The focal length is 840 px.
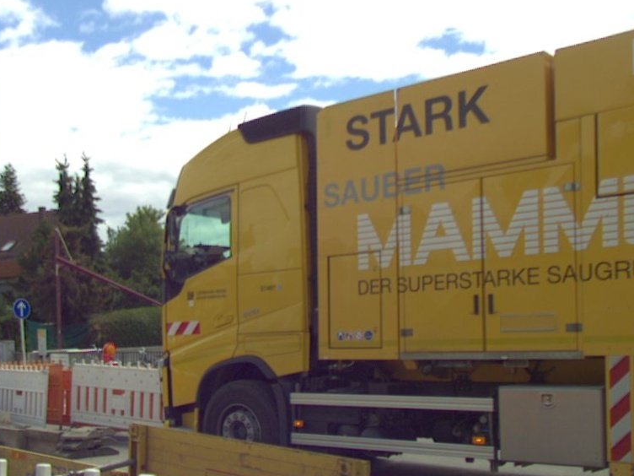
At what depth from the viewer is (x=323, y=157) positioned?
8317 mm

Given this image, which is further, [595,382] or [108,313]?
[108,313]

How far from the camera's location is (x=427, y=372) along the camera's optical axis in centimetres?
833

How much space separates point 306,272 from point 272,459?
5.97ft

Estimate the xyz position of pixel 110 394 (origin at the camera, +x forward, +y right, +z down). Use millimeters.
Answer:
(12215, -3084, 2262)

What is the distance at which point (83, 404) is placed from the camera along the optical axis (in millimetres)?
12509

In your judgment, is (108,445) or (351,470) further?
(108,445)

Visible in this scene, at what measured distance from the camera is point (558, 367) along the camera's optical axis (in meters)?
7.55

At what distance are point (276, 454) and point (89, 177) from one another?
32.7m

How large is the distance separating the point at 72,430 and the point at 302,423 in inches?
277

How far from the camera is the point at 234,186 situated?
901cm

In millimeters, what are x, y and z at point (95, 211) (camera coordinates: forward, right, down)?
(38168, -10168, -1288)

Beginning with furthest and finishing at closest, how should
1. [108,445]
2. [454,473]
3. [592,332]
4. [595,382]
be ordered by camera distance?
1. [108,445]
2. [454,473]
3. [595,382]
4. [592,332]

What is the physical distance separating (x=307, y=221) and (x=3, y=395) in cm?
789

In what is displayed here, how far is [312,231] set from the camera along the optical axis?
27.7 feet

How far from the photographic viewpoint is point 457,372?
8.06 metres

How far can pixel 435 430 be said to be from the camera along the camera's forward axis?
8.08 meters

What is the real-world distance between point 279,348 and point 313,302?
1.86 feet

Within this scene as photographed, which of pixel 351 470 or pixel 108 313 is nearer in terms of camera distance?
pixel 351 470

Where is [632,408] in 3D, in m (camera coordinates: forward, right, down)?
(6.59, 2.27, 1.23)

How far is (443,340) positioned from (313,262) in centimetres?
163

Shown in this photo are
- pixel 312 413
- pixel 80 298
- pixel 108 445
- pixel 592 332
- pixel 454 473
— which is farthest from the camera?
pixel 80 298

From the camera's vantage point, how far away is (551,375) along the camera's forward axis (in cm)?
747
